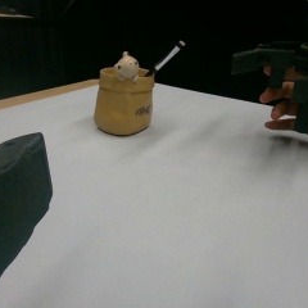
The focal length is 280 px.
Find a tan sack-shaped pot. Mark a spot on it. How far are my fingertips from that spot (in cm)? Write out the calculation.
Where the fingertips would meet: at (189, 159), depth: about 11.2 cm
Tan sack-shaped pot: at (123, 108), depth: about 36.2 cm
Forward = object depth - fingertip depth = 36.2 - 11.2 = 25.0 cm
Right of the fingertips: about -6.3 cm
Down from the fingertips: about -6.1 cm
Distance = sqrt(forward^2 + right^2 + down^2) = sqrt(25.0^2 + (-6.3)^2 + (-6.1)^2) = 26.5 cm
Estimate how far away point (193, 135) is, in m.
0.408
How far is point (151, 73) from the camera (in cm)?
39.3
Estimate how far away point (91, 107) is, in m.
0.484
